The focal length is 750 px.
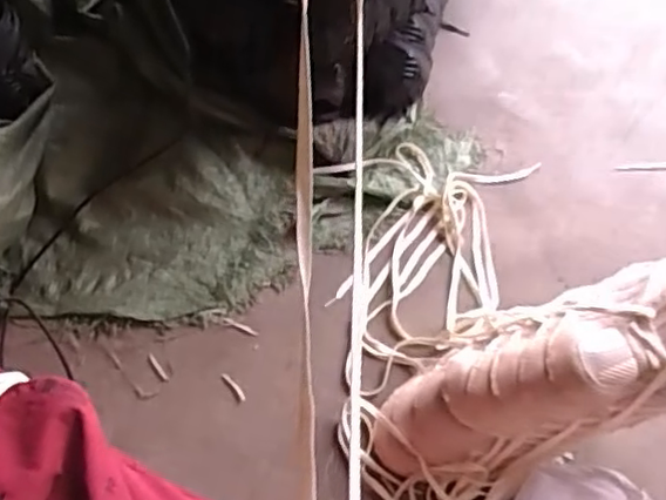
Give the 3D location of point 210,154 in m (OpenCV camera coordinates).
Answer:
(-0.164, -0.127, 0.977)

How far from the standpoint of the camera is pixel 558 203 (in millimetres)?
1074

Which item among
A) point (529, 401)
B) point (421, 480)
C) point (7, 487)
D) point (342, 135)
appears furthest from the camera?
point (342, 135)

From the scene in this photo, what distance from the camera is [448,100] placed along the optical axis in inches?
43.22

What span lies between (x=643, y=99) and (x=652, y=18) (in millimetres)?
147

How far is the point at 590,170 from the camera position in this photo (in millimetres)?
1096

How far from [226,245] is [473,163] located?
365 millimetres

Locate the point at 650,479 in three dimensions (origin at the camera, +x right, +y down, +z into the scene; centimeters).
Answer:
(37.6, 27.4, 95.6)

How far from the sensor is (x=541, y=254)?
104.7cm

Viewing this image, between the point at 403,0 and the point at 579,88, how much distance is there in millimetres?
386

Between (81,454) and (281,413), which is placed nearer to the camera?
(81,454)

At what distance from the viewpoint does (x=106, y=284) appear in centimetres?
91.0

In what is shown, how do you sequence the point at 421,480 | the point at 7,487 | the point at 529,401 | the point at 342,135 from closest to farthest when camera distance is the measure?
the point at 7,487 → the point at 529,401 → the point at 421,480 → the point at 342,135

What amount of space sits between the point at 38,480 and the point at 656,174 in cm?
96.8

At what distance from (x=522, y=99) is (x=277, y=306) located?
1.581 ft

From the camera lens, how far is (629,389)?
31.07 inches

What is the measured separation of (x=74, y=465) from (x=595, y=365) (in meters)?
0.53

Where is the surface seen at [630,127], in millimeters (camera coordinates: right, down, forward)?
(426, -179, 1134)

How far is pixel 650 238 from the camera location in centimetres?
107.5

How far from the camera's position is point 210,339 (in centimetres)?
92.1

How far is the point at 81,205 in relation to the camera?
94.0 centimetres

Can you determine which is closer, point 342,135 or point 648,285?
point 648,285

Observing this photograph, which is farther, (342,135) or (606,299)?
(342,135)
